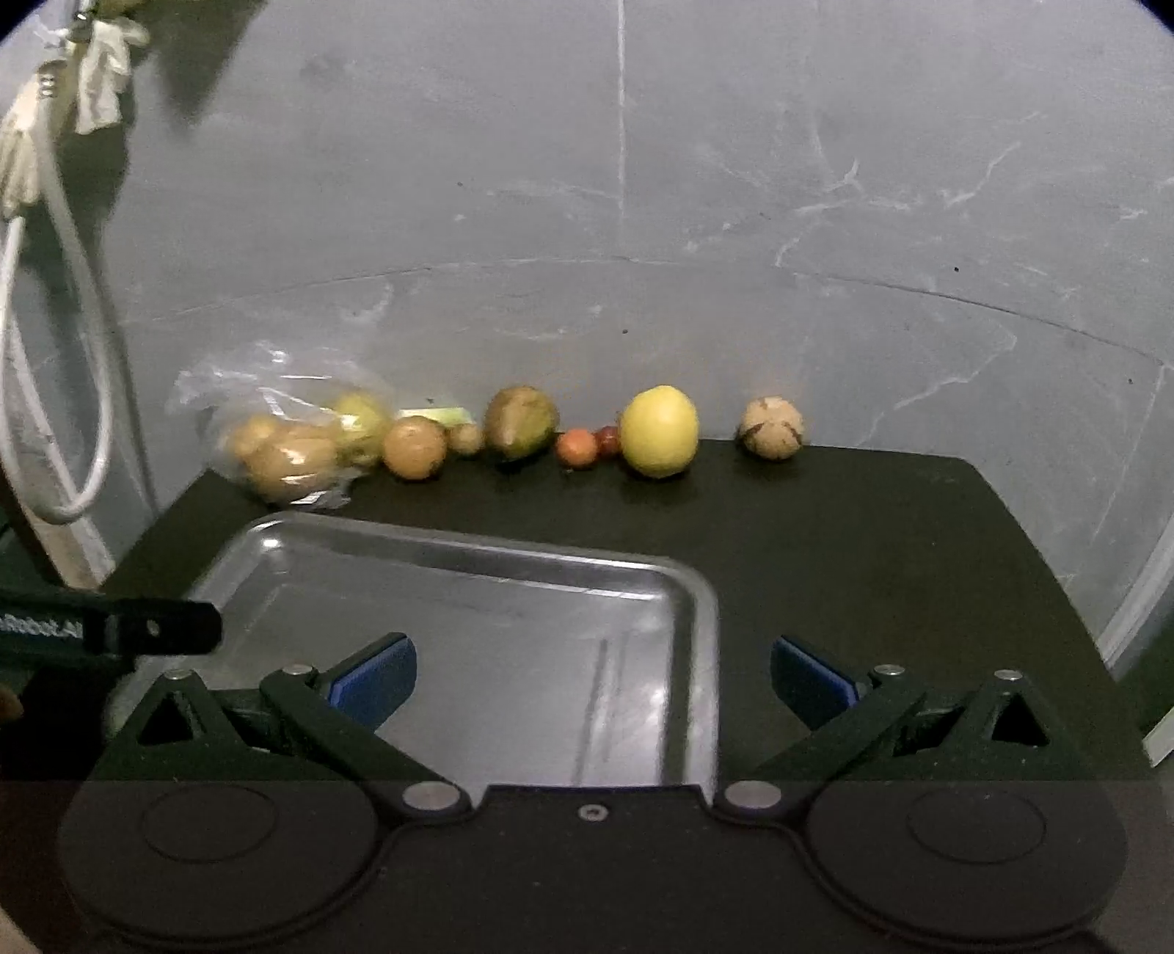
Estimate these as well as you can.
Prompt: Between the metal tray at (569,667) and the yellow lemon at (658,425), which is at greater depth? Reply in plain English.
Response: Out of the metal tray at (569,667) and the yellow lemon at (658,425), the one further from the camera is the yellow lemon.

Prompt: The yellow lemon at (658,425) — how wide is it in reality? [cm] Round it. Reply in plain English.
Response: The width across the yellow lemon at (658,425) works out to 5 centimeters.

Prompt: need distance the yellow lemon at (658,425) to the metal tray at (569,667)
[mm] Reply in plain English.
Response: From the yellow lemon at (658,425) to the metal tray at (569,667) it is 179 millimeters.

